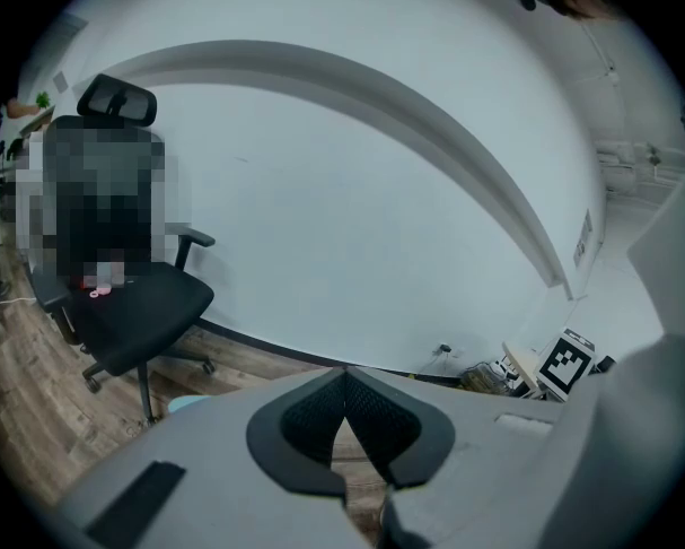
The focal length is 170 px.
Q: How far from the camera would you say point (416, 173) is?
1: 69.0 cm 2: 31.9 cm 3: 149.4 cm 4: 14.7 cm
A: 1
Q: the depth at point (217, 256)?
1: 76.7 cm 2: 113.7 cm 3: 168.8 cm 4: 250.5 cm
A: 1
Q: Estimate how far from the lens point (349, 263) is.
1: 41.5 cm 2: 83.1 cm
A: 2
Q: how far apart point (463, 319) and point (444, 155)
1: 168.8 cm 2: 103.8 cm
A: 2
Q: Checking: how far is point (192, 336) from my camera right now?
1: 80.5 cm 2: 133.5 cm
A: 1
